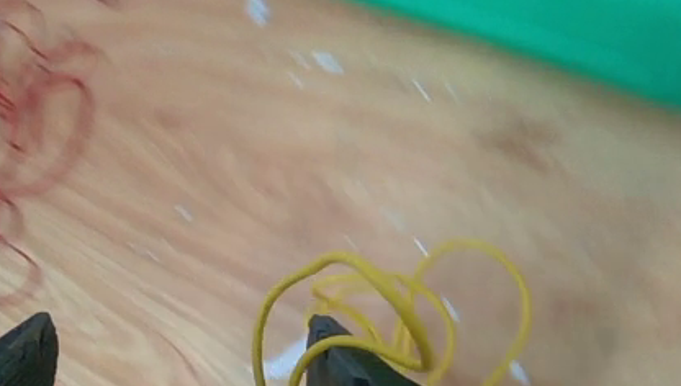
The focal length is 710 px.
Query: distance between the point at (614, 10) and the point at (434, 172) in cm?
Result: 7.3
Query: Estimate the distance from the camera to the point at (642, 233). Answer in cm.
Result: 21.5
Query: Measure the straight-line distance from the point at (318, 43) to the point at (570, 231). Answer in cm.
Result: 11.2
